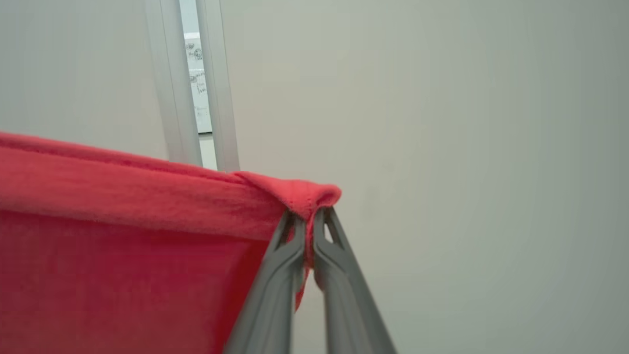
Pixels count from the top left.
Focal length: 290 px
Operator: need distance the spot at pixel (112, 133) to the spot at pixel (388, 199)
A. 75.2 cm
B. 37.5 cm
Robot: B. 37.5 cm
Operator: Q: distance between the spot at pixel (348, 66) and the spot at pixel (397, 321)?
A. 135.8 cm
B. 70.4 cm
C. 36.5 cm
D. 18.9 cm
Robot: C. 36.5 cm
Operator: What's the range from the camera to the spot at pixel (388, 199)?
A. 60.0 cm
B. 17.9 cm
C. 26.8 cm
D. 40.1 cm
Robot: D. 40.1 cm
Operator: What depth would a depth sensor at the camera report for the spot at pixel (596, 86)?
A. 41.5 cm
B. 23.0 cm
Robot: A. 41.5 cm
